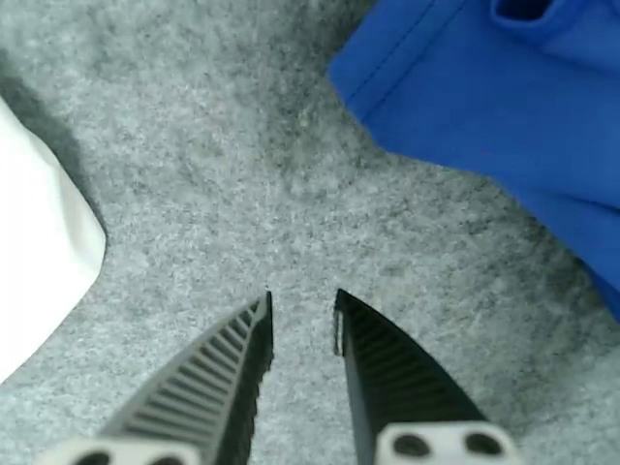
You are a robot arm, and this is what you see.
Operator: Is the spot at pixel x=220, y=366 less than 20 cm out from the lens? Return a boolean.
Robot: True
